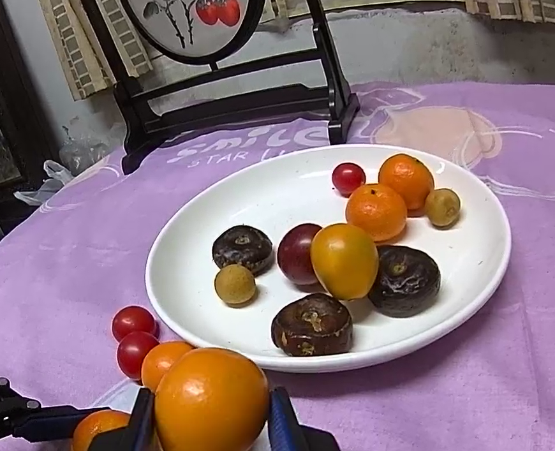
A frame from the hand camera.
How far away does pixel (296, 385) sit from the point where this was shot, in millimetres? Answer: 192 mm
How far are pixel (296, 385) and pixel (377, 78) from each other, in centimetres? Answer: 103 cm
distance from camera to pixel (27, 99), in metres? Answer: 1.34 m
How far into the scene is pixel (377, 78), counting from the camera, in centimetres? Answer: 105 cm
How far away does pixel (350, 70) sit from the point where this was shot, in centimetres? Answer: 106 cm
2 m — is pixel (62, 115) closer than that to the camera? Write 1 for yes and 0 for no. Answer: 1
